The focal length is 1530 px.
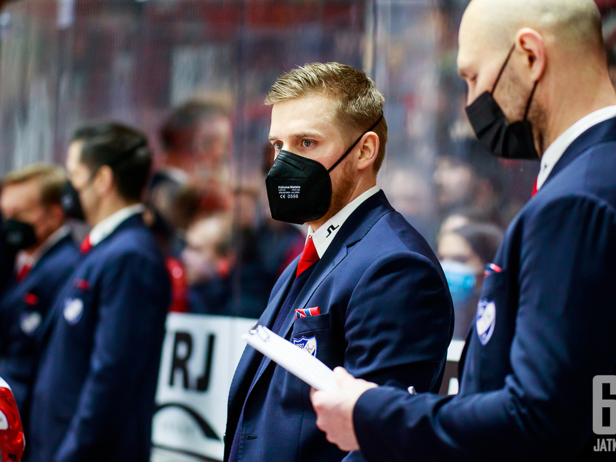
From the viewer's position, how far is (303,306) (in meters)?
3.63

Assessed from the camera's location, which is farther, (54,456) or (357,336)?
(54,456)

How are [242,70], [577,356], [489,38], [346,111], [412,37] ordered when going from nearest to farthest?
[577,356], [489,38], [346,111], [412,37], [242,70]

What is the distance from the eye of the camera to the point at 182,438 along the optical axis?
7784 millimetres

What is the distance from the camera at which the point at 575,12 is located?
9.18 feet

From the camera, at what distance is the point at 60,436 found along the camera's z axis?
6418mm

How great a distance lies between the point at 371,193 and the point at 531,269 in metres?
1.51

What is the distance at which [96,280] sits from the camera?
6.44 m

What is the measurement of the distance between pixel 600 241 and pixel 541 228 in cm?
13

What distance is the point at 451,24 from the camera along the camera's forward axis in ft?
19.6

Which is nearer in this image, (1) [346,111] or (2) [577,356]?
(2) [577,356]

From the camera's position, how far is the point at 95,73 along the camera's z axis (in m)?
9.40

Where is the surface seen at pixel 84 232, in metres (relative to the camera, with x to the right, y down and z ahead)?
(-1.46, 0.01, 9.99)

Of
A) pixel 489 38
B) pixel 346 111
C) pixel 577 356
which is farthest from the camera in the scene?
pixel 346 111

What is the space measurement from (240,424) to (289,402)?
0.26 meters

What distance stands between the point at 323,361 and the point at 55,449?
3236 mm

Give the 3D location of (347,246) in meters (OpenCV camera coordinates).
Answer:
(0.09, 0.04, 3.69)

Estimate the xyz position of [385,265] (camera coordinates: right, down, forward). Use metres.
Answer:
(0.17, 0.08, 3.40)

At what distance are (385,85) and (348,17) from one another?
0.68 metres

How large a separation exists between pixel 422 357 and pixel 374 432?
69cm

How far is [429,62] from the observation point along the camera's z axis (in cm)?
613

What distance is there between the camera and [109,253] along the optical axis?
21.4 ft
